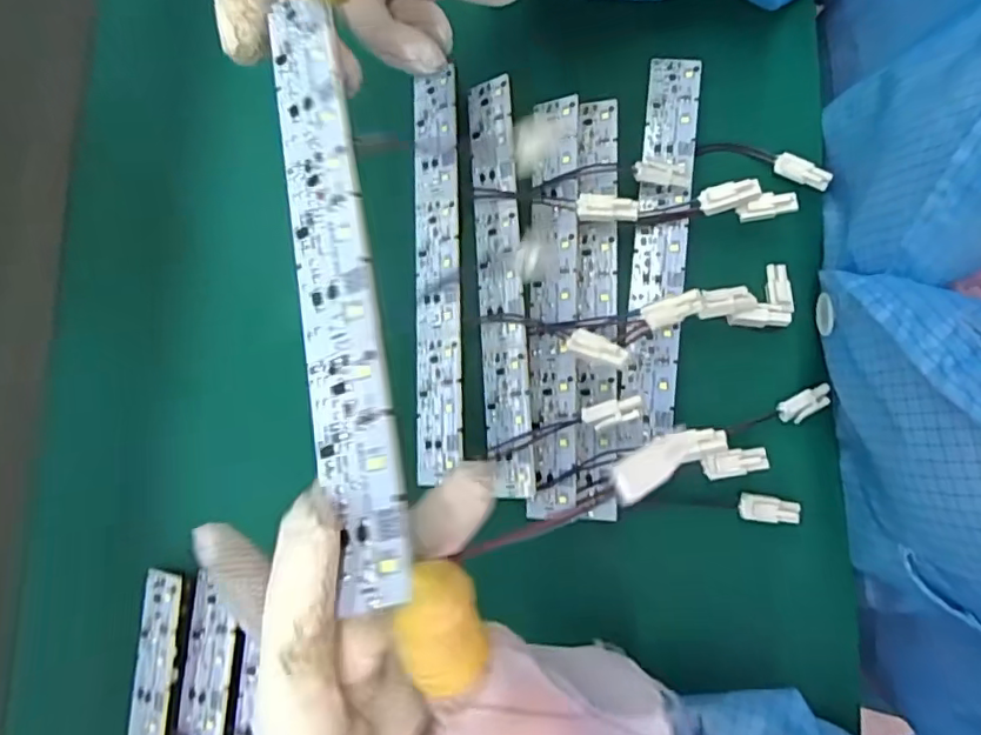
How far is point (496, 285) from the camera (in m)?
0.294
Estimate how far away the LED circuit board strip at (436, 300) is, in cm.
29.8
